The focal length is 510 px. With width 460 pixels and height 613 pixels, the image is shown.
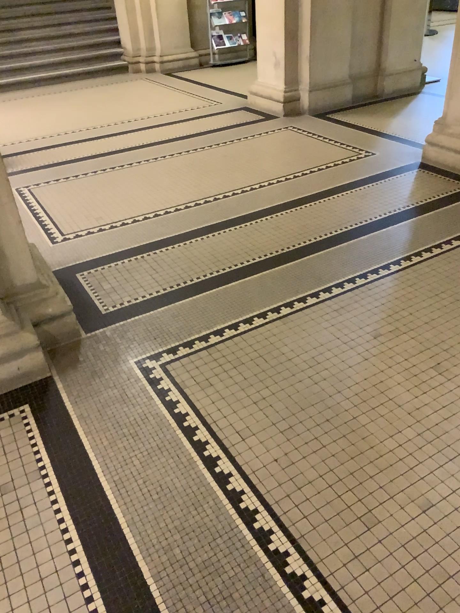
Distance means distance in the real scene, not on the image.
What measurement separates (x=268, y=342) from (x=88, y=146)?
3.43m

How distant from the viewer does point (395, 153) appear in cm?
432

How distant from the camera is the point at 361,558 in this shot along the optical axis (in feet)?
4.69

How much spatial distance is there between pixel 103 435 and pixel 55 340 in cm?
62

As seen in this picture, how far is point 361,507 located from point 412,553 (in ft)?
0.60

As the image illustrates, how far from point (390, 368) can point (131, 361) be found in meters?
1.08

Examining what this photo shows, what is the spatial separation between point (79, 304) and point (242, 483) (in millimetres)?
1385

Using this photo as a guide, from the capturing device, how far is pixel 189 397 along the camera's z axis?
2008 mm

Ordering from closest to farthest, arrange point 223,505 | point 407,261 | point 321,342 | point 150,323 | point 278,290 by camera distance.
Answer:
point 223,505 → point 321,342 → point 150,323 → point 278,290 → point 407,261

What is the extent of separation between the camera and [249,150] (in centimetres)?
461

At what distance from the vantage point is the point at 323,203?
140 inches

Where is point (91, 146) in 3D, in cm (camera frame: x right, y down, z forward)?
(-131, -146, 488)

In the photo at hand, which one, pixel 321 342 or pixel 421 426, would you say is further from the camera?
pixel 321 342

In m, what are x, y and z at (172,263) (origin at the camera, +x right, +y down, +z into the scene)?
(-0.32, -0.21, 2.94)

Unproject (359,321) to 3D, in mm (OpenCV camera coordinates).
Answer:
(602, 97, 2371)

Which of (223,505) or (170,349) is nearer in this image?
(223,505)

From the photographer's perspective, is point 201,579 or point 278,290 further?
point 278,290

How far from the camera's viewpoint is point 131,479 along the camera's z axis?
5.56 ft

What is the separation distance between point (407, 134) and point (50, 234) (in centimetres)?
343

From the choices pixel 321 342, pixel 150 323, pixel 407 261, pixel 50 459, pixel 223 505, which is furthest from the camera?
pixel 407 261

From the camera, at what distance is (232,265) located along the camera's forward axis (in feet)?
9.45

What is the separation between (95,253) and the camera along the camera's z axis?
3090 mm

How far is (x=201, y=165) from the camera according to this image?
4359 mm
